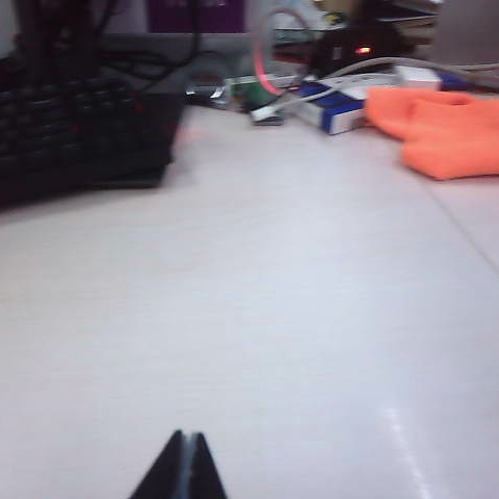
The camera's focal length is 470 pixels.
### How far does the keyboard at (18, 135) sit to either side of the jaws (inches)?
left 6.8 in

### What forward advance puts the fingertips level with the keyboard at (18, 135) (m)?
approx. 0.322 m

